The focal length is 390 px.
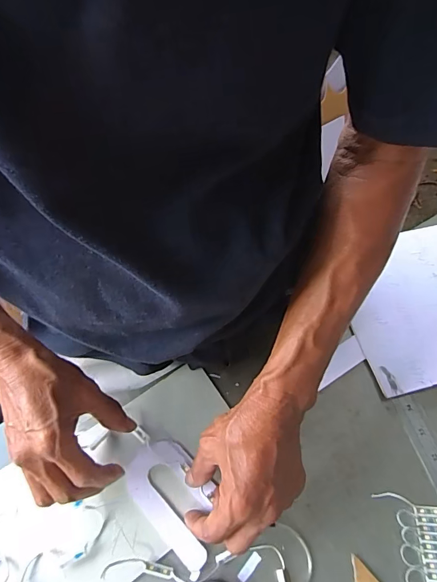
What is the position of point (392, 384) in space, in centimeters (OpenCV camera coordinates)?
(18.7, 10.0, 41.5)

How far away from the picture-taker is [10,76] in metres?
0.163

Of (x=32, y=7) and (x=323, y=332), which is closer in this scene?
(x=32, y=7)

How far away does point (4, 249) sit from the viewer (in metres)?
0.252

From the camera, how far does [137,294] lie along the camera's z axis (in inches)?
10.82

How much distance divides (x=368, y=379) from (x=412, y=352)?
5.9 centimetres

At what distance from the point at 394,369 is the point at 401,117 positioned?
281 mm

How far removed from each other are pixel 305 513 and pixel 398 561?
3.36 inches

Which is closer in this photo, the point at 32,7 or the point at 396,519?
the point at 32,7

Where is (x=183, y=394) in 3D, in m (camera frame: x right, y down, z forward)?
(-0.038, 0.114, 0.427)

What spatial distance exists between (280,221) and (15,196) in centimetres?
17.1

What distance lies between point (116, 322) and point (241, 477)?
15.6 centimetres

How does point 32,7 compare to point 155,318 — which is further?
point 155,318

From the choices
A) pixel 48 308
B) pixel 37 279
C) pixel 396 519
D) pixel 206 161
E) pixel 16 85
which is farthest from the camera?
pixel 396 519

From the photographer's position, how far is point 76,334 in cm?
32.3

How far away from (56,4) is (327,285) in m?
0.246

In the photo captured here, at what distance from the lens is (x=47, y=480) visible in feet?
1.024

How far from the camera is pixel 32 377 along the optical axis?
1.035 ft

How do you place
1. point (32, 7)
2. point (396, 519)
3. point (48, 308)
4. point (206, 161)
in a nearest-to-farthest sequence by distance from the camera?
point (32, 7), point (206, 161), point (48, 308), point (396, 519)

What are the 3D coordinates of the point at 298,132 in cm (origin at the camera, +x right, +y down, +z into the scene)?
(5.6, -11.1, 26.8)

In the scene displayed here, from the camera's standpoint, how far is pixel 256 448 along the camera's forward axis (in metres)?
0.309

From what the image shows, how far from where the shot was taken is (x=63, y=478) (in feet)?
1.038

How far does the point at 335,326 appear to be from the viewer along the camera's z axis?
31.7cm
